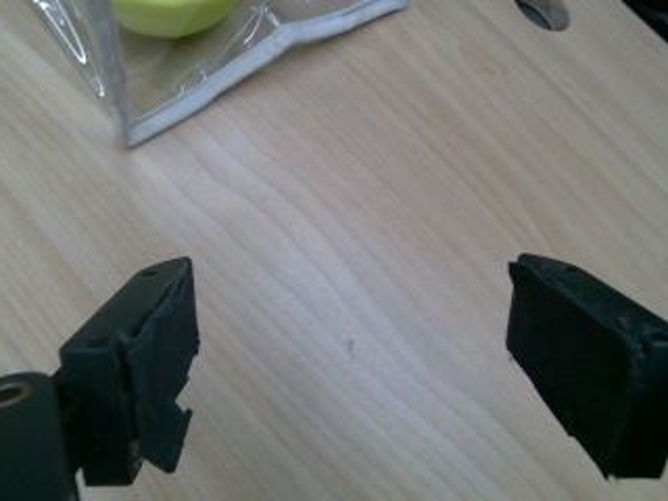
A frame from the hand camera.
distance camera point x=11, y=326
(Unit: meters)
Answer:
0.156 meters
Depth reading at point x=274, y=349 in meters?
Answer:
0.183 meters
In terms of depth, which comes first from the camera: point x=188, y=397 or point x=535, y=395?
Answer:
point x=188, y=397
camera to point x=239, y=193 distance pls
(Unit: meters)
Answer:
0.204 meters
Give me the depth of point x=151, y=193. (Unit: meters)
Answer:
0.190 meters
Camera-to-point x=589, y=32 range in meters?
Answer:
0.346 meters
